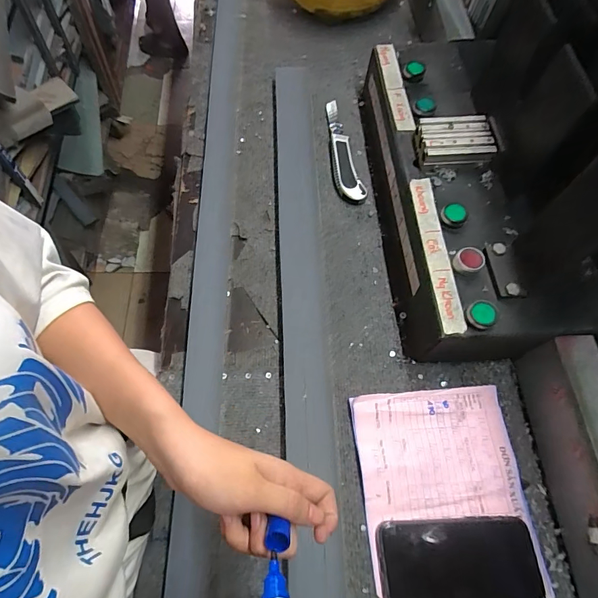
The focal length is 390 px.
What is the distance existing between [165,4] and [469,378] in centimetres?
228.2

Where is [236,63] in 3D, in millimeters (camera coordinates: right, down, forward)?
(-110, -402, 664)

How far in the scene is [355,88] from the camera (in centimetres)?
64.3

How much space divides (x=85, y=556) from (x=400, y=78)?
610 millimetres

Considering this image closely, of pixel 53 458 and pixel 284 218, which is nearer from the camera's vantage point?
pixel 53 458

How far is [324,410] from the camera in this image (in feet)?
1.41

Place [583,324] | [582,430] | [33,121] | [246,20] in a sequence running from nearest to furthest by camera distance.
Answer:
[582,430], [583,324], [246,20], [33,121]

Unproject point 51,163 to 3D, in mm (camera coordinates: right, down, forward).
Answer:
(-809, -439, 1197)

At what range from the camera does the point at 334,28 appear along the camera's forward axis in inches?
27.47

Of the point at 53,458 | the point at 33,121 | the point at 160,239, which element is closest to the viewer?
the point at 53,458

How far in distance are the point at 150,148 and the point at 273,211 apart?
152.5 cm

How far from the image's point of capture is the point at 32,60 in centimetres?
105.2

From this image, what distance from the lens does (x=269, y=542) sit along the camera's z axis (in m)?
0.24

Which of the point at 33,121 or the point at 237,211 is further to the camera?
the point at 33,121

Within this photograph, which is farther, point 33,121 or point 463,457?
point 33,121

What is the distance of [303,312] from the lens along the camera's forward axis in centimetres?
47.7

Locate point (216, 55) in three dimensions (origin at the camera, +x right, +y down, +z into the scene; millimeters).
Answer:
(-149, -429, 681)

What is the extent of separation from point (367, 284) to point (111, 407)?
1.096ft

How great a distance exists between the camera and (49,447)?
0.668 feet

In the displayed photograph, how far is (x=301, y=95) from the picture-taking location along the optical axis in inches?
25.22

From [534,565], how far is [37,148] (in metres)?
1.38

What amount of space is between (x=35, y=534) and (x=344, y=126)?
0.60 m

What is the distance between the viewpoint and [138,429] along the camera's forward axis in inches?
10.65
